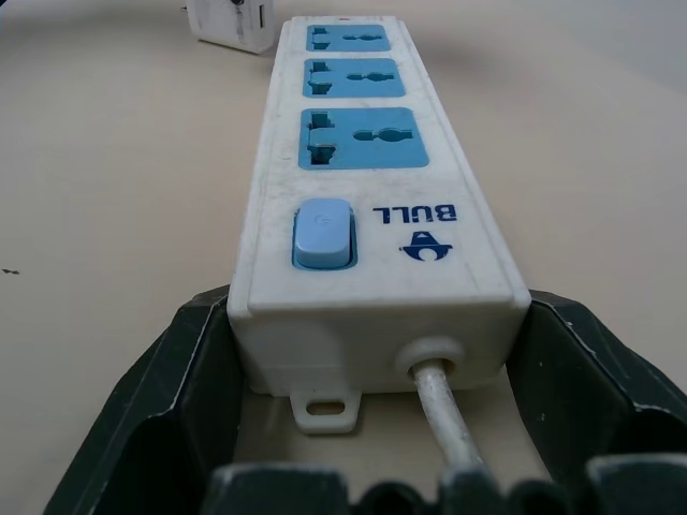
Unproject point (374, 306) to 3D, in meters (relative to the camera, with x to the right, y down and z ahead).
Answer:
(0.006, 0.009, 0.075)

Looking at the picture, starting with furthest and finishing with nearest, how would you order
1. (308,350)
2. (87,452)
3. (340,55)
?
1. (340,55)
2. (308,350)
3. (87,452)

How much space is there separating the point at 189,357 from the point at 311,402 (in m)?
0.035

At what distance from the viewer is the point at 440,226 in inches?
3.45

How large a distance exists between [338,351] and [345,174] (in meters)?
0.043

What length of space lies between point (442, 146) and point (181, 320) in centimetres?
7.8

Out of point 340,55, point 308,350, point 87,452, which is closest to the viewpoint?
point 87,452

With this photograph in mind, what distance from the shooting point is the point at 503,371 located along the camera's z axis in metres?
0.102

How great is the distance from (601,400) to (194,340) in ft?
0.209

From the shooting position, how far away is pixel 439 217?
90 mm

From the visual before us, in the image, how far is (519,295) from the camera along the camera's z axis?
7.5 centimetres

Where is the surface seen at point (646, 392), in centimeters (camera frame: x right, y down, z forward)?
(4.4, 1.9, 6.0)

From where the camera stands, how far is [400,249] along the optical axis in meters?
0.083

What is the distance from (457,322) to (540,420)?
0.024m

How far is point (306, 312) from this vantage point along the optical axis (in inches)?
2.92

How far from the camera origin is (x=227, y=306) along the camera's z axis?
2.96 inches

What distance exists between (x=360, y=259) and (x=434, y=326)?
0.061 ft

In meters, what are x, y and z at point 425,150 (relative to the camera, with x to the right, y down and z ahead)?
(0.023, -0.028, 0.110)

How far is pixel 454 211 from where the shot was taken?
91 millimetres

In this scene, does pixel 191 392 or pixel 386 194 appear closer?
pixel 191 392

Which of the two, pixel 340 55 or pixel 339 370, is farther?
pixel 340 55

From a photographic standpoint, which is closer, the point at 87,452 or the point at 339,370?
the point at 87,452

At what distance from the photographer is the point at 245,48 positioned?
24.9cm
